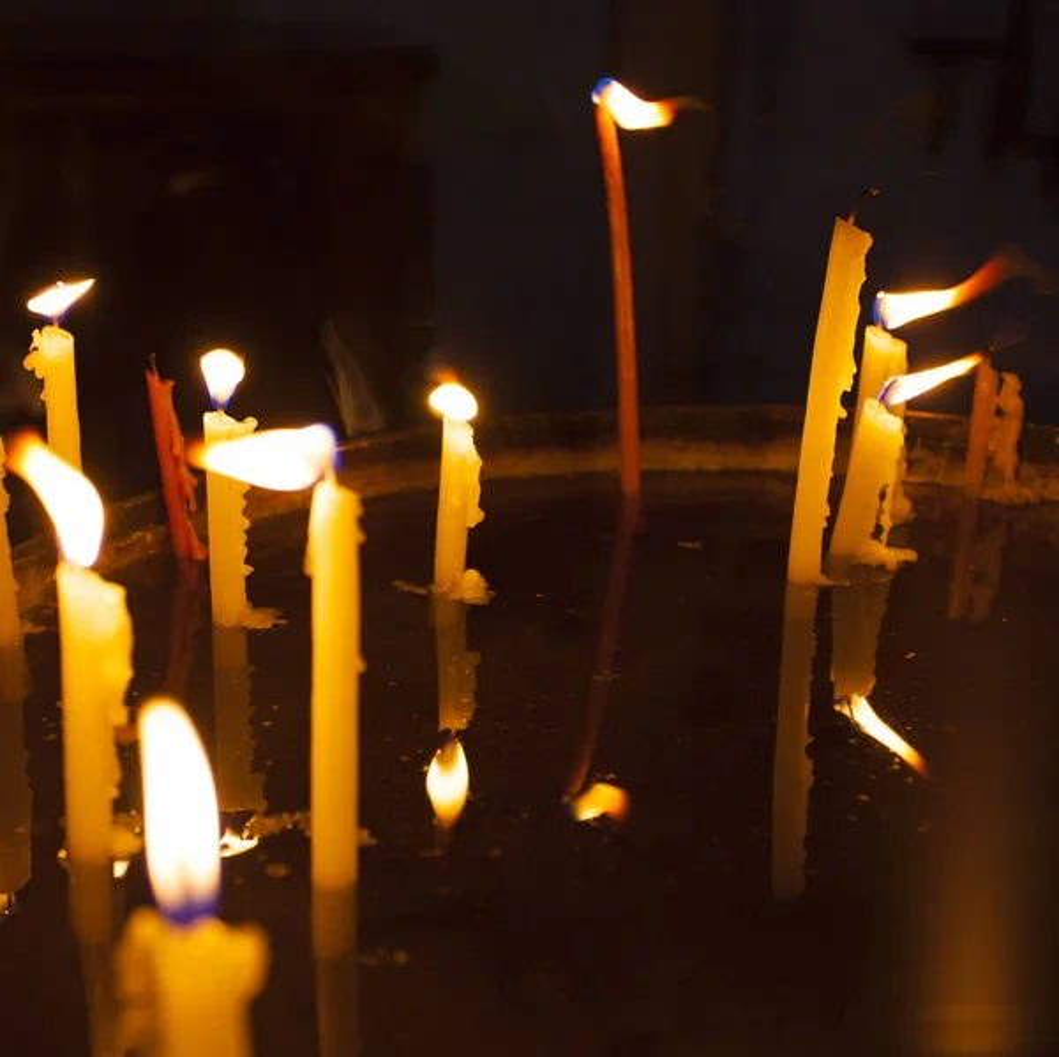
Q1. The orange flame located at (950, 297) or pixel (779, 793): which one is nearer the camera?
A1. pixel (779, 793)

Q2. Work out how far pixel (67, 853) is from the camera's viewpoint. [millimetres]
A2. 525

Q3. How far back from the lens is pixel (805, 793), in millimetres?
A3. 562

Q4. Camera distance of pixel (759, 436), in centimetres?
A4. 79.3

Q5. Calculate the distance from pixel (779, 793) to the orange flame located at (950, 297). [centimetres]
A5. 19.3

